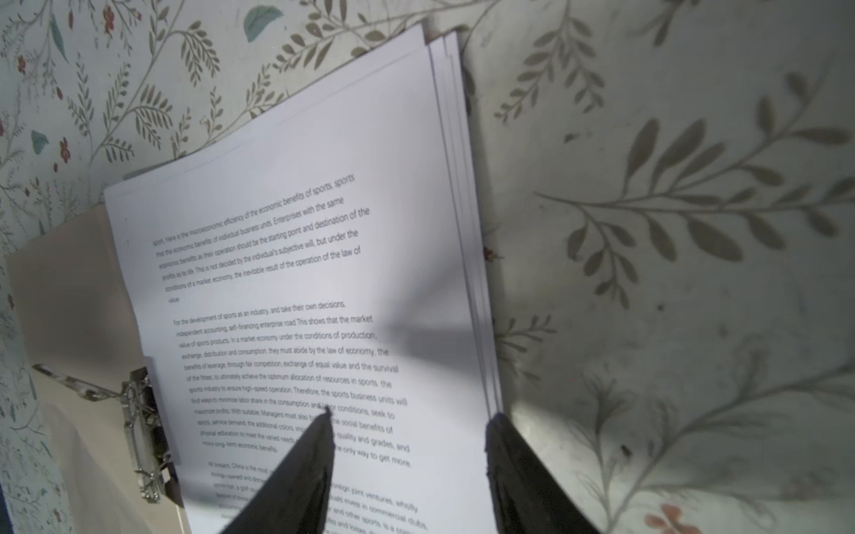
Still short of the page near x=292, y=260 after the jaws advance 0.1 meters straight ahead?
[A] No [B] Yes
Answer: A
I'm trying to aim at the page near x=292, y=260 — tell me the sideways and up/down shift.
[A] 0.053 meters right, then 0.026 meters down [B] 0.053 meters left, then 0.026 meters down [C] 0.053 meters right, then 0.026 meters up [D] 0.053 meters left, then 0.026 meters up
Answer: D
